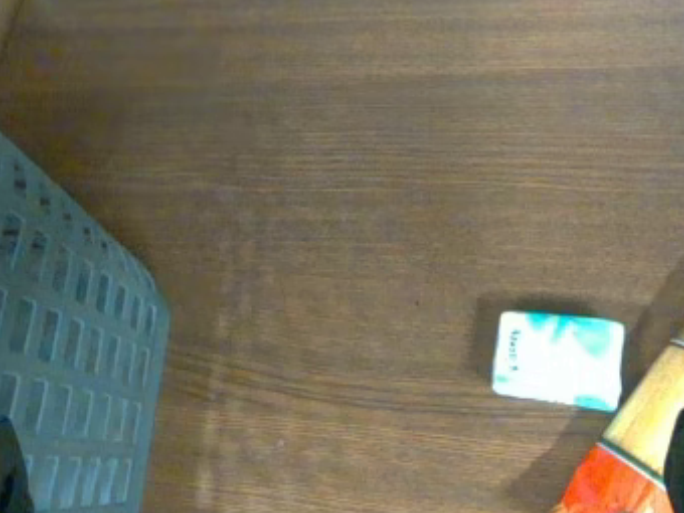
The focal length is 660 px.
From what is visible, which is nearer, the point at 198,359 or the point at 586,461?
the point at 586,461

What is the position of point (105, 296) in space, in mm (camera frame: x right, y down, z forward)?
(-147, 25, 409)

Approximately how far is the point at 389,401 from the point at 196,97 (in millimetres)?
326

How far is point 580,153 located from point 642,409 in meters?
0.190

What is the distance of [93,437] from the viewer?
403 mm

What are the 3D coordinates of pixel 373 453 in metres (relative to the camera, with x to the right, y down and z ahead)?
(0.021, 0.133, 0.451)

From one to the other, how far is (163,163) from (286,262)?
0.514ft

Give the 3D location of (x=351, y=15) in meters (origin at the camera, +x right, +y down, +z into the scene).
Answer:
(0.008, -0.218, 0.578)

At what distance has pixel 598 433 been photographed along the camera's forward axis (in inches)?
16.50

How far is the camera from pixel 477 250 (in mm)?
478

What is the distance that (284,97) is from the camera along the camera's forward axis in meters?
0.568

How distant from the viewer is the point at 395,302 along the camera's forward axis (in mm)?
482

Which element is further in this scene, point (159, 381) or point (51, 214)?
point (159, 381)

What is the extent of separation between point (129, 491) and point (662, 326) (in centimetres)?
37.7

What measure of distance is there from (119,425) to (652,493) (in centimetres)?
32.9

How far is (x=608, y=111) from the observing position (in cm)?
48.7

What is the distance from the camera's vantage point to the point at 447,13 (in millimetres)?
552

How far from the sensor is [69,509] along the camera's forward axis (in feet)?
1.240

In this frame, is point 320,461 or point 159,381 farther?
point 159,381

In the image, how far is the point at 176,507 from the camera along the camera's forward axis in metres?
0.474

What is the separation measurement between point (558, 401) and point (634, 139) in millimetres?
204

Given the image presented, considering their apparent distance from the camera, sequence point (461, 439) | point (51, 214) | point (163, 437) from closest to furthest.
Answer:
point (51, 214) → point (461, 439) → point (163, 437)

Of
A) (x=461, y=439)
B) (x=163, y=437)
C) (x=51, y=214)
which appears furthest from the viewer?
(x=163, y=437)
